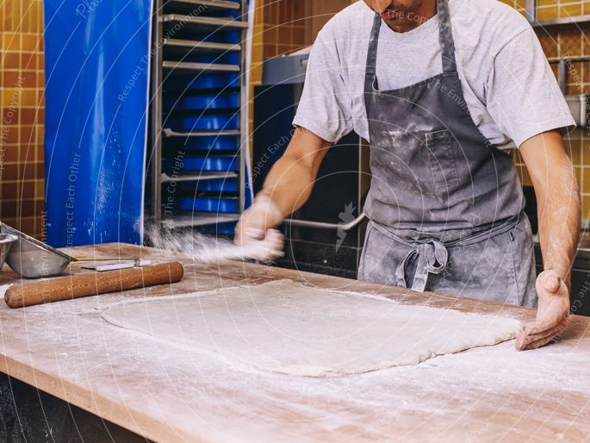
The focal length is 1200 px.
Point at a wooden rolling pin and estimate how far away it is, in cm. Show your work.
Location: (91, 283)
Edge pixels: (5, 297), (183, 270)
Span in the image = sqrt((183 - 5)^2 + (297 - 270)^2) = 180 px
True span ≈ 37.2 cm
Distance from the camera = focal length * true span / span in the image = 1200 * 37.2 / 180 = 248.0 cm
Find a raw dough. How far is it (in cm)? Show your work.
Location: (309, 328)
Edge pixels: (102, 315), (516, 335)
Span in the image = sqrt((516 - 102)^2 + (335 - 315)^2) = 414 px
True span ≈ 74.8 cm
Distance from the camera = focal length * true span / span in the image = 1200 * 74.8 / 414 = 216.8 cm
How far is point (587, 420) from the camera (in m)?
1.73
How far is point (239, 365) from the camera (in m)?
1.96
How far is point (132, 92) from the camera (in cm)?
357.2
